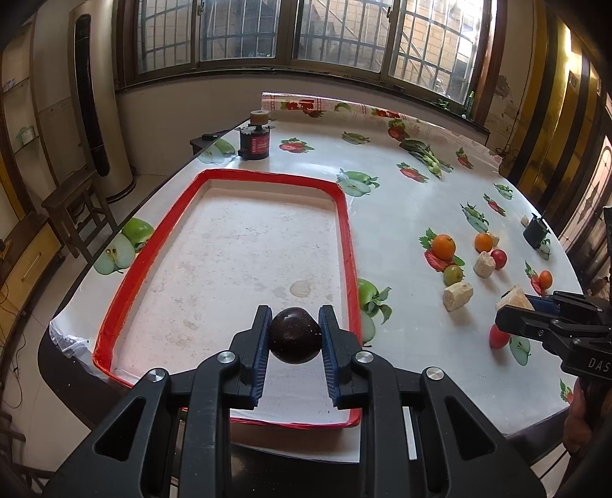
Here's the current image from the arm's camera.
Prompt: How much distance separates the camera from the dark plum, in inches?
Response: 4.1 inches

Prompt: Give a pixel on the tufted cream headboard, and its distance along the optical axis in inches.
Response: No tufted cream headboard in view, so I can't say.

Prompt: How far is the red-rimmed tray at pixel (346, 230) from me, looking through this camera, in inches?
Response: 10.4 inches

